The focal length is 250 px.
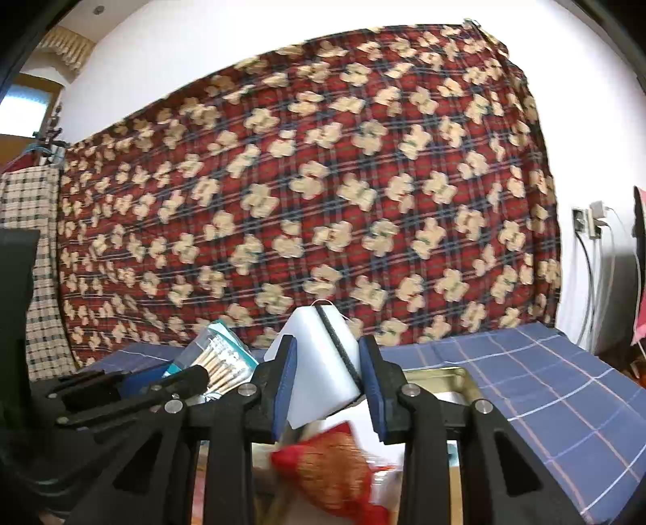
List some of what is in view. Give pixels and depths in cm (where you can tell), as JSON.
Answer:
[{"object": "red mesh bag", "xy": [331, 465]}, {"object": "metal tray", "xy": [456, 376], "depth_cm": 29.2}, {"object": "white sponge", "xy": [323, 355], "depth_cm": 11.0}, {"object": "swab bag", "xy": [218, 360], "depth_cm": 16.4}]

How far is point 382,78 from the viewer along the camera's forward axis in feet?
1.382

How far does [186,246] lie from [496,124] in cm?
79.8

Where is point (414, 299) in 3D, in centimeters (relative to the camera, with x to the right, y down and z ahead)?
(19.0, 4.6, 50.7)

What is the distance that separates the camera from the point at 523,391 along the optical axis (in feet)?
0.844

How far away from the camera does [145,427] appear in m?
0.051

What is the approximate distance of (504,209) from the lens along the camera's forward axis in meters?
0.452

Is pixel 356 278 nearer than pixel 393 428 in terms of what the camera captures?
No

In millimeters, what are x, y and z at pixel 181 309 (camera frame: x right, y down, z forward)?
(-361, 79, 539)

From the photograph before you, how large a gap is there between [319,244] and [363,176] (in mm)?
164

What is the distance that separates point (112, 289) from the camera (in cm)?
58.5

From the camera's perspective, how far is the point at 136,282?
0.536 meters

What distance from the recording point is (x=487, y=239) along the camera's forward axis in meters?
0.461

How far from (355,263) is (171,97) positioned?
2.202 feet

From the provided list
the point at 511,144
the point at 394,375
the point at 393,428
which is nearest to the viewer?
the point at 393,428

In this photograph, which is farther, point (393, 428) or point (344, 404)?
point (344, 404)

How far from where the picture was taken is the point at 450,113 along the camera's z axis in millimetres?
430

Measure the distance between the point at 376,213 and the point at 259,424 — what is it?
465mm
